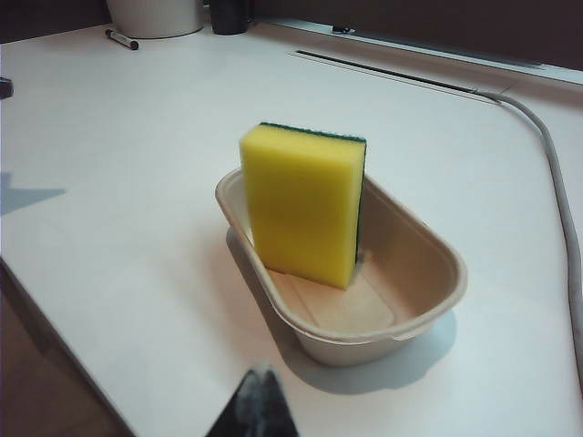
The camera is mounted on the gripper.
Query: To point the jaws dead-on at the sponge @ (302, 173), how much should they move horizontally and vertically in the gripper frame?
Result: 0.009 m right; 0.020 m down
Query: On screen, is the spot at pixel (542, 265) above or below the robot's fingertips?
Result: above
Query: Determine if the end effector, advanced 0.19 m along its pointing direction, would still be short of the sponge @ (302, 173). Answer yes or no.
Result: no
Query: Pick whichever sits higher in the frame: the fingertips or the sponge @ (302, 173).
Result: the sponge @ (302, 173)
